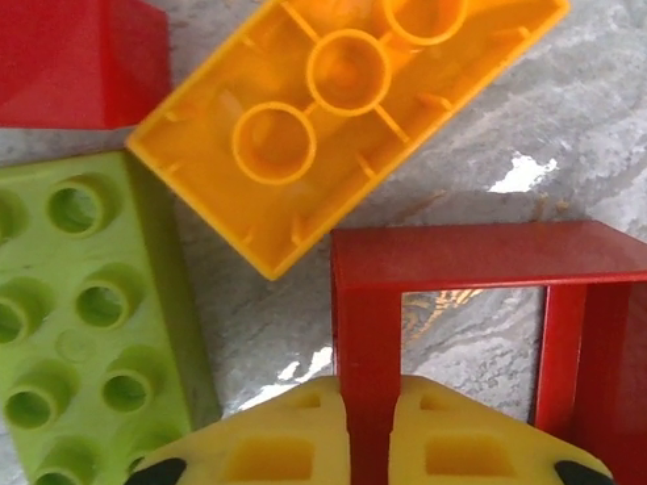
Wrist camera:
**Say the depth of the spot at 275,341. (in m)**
0.114 m.

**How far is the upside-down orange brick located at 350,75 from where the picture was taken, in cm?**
8.6 cm.

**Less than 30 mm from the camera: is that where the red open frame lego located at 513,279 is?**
No.

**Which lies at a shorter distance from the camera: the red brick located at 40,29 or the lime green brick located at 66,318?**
The red brick.

